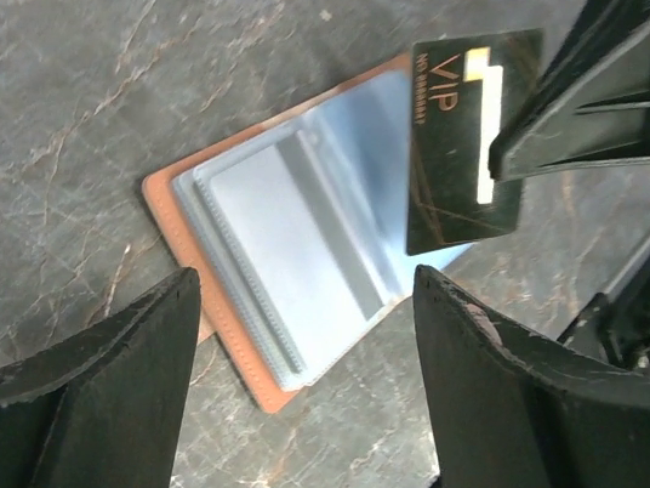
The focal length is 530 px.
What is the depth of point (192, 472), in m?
0.193
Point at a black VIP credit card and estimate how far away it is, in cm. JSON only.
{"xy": [472, 72], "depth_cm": 18.5}
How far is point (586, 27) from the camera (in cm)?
20.1
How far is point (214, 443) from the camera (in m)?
0.198
